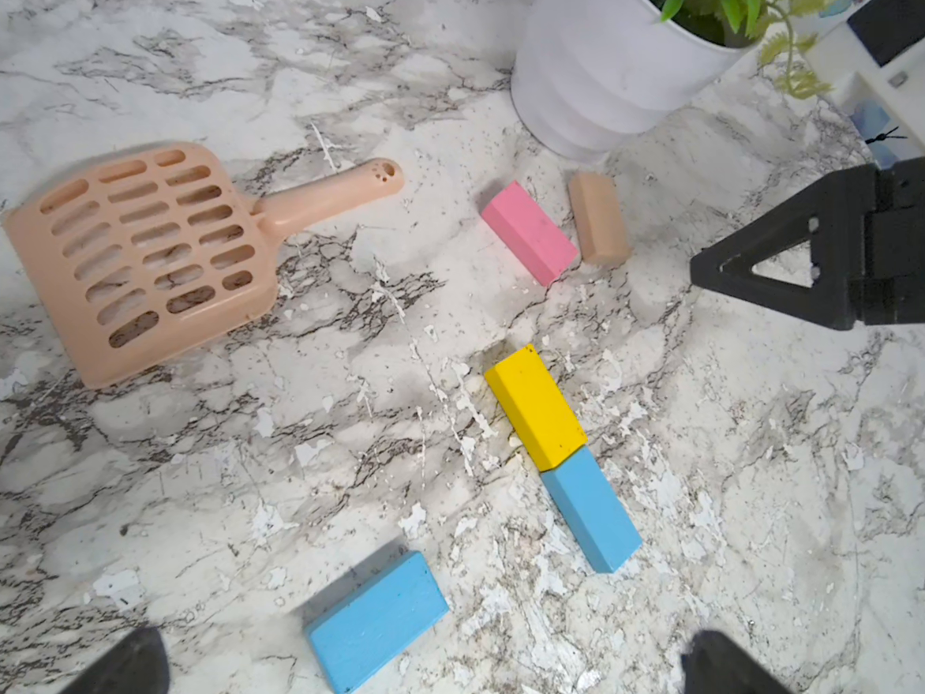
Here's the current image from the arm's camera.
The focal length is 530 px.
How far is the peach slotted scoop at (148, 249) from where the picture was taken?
about 0.233 meters

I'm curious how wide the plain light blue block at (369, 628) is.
about 0.031 meters

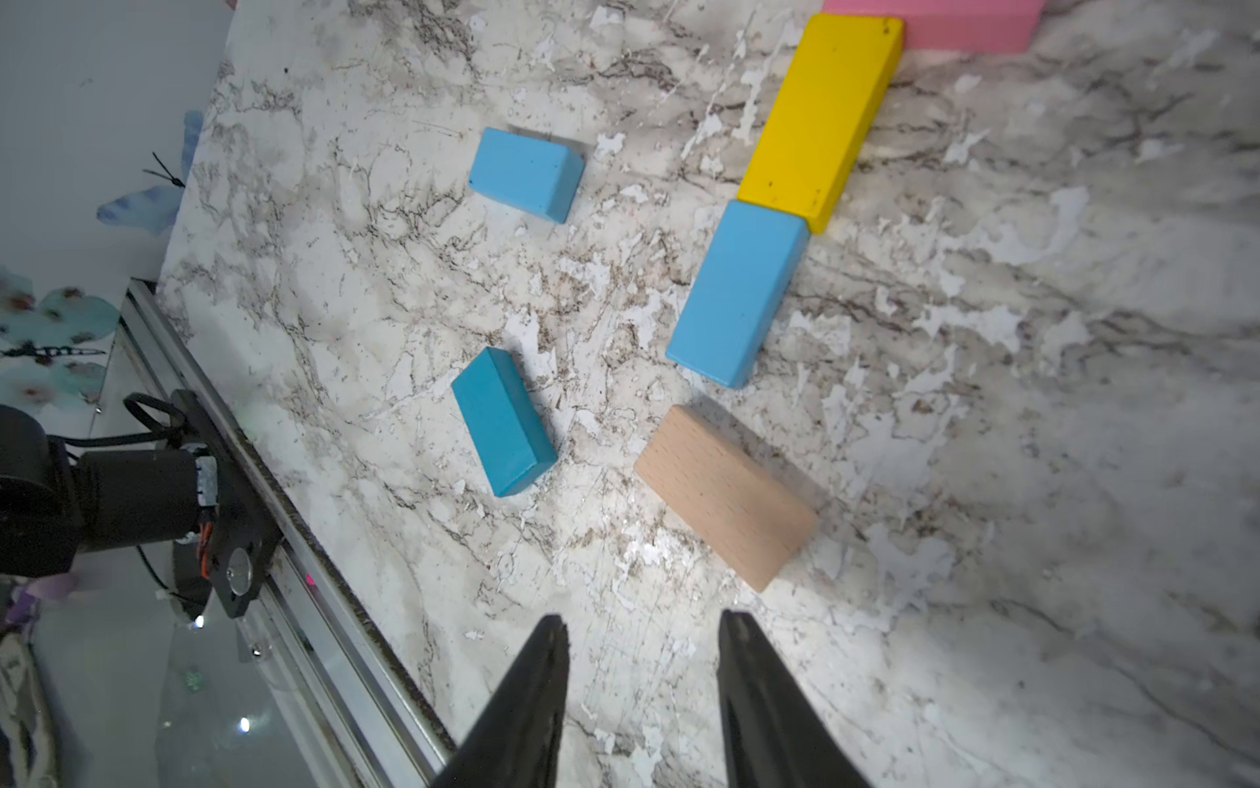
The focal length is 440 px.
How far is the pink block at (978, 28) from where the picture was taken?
about 0.130 meters

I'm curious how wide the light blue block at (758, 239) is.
about 0.030 meters

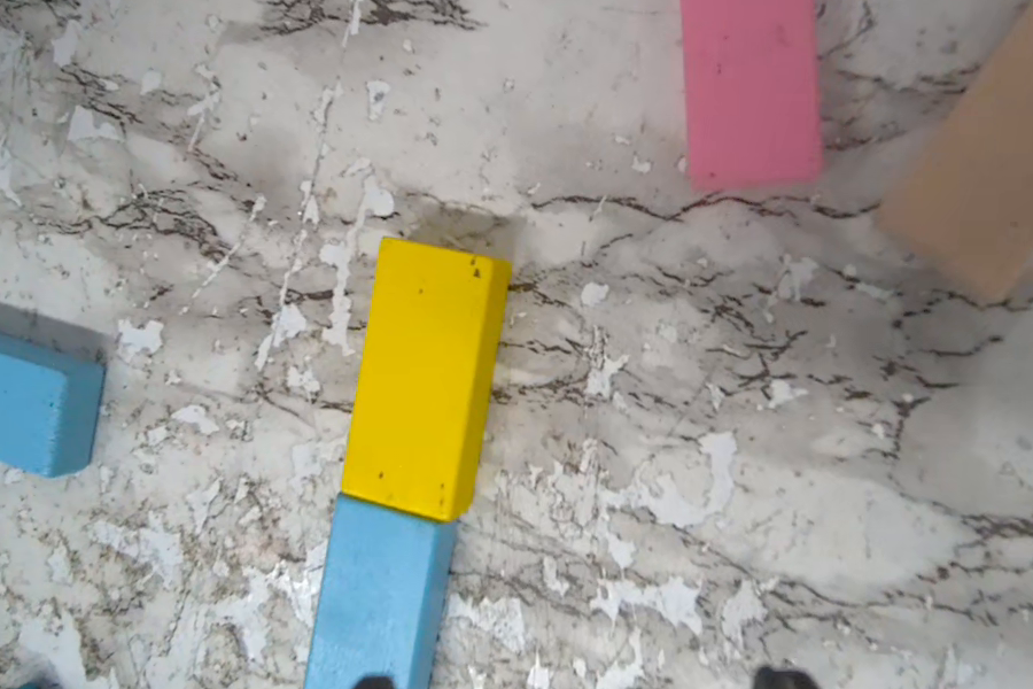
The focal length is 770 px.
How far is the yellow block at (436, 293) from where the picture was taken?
about 0.186 meters

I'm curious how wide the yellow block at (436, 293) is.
about 0.032 meters

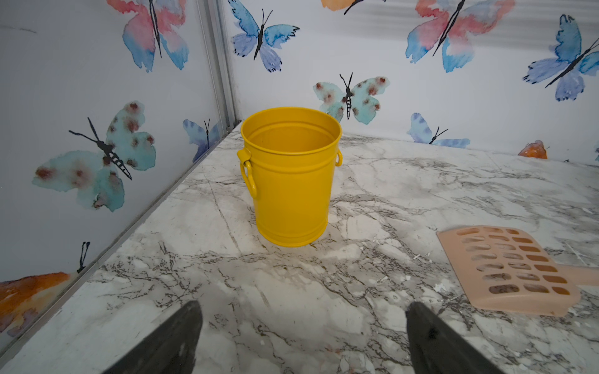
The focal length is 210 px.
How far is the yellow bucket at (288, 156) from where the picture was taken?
about 0.169 meters

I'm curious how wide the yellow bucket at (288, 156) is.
about 0.086 meters

